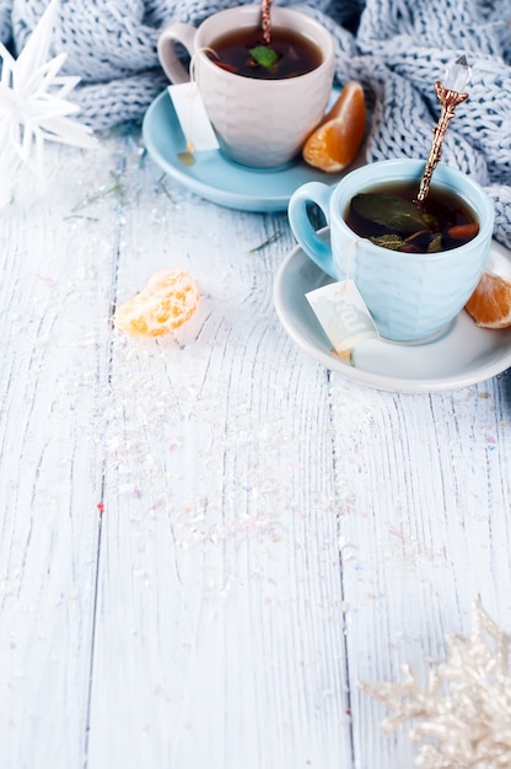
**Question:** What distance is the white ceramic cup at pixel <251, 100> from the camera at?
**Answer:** ~740 mm.

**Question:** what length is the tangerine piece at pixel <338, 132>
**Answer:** ~55 mm.

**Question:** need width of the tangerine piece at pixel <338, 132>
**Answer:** ~27 mm.

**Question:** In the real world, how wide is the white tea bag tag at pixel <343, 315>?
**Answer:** ~25 mm.

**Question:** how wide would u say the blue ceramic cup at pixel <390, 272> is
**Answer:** ~83 mm.

